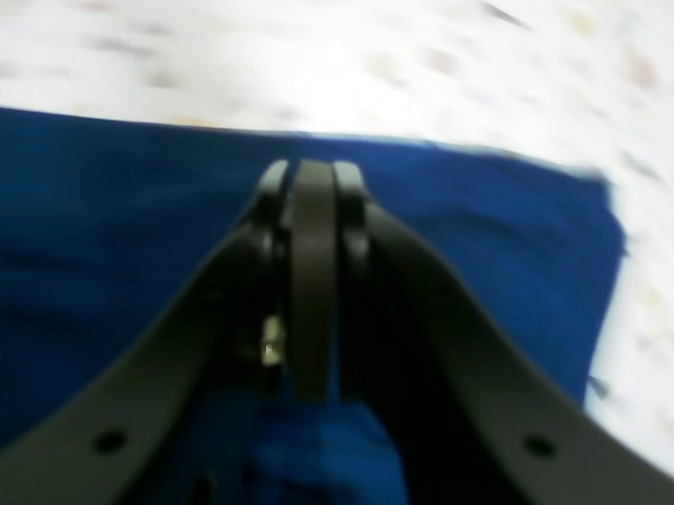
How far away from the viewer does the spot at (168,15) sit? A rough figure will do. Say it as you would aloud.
two hundred eleven millimetres
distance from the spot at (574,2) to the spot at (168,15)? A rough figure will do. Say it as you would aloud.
one hundred seventy-one millimetres
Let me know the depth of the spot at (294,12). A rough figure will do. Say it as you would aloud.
two hundred eighteen millimetres
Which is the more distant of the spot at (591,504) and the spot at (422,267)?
the spot at (422,267)
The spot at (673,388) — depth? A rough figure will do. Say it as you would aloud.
two hundred twenty-four millimetres
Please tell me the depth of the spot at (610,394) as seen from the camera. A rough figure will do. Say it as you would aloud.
two hundred twenty millimetres
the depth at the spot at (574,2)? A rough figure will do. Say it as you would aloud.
two hundred thirty-six millimetres
